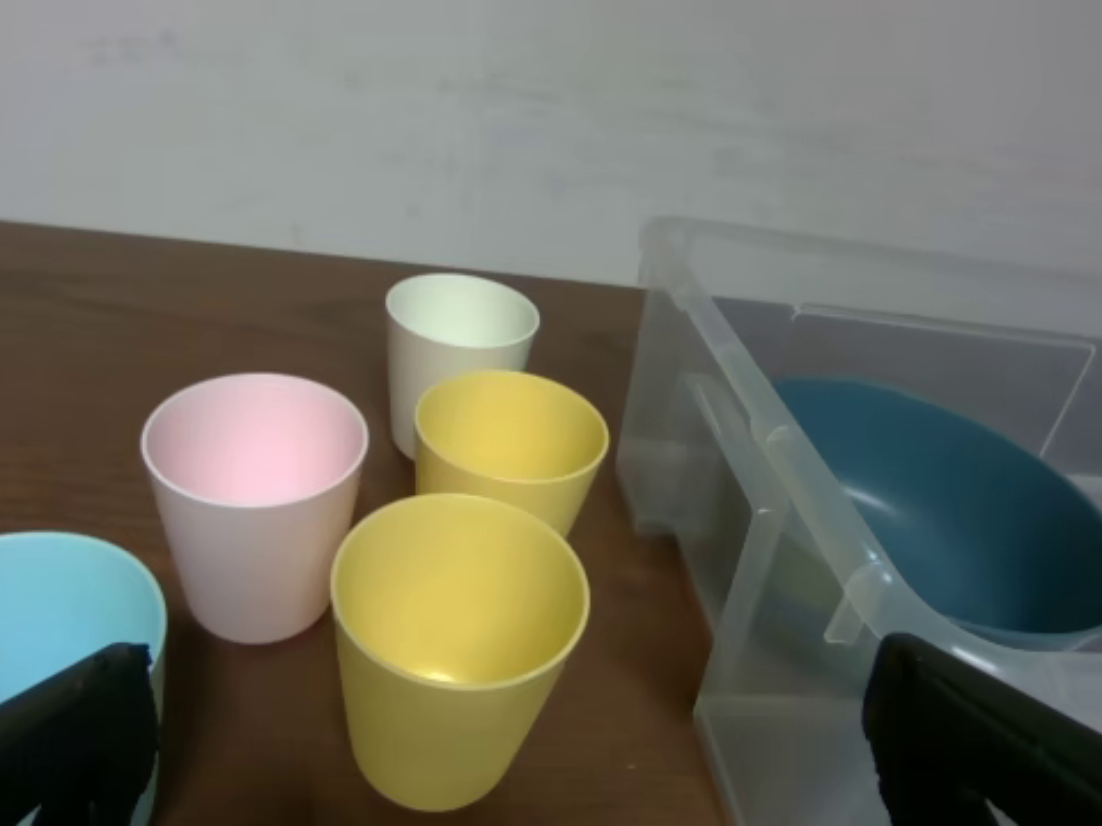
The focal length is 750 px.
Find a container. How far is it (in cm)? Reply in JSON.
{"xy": [1071, 356], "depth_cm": 42.4}
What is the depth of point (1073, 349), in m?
0.422
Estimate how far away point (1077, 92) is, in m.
0.570
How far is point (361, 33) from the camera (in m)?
0.506
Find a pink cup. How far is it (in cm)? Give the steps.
Location: (253, 443)
Opposite edges: (235, 374), (309, 625)
Size in pixels = √((309 − 235)² + (625 − 374)²) = 262 px
Actual size ≈ 9.9 cm
Depth = focal length × actual size ÷ size in pixels = 750 × 9.9 ÷ 262 = 28.3 cm
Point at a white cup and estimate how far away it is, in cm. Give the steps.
Location: (462, 320)
Opposite edges: (388, 367), (524, 362)
Size in pixels = √((524 − 388)² + (367 − 362)²) = 136 px
Actual size ≈ 6.6 cm
Depth = focal length × actual size ÷ size in pixels = 750 × 6.6 ÷ 136 = 36.4 cm
